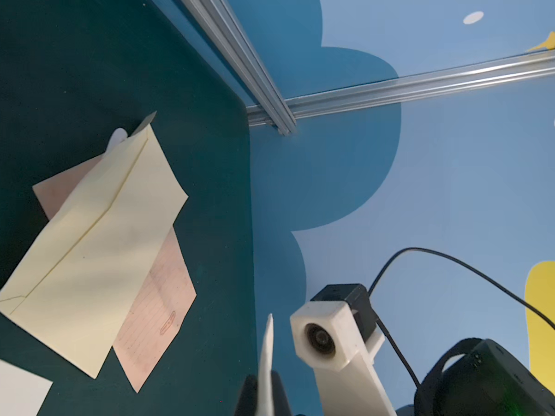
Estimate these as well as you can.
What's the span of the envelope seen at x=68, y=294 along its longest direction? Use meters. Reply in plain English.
Roughly 0.206 meters at its longest.

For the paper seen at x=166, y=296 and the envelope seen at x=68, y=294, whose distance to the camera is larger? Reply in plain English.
The paper is farther.

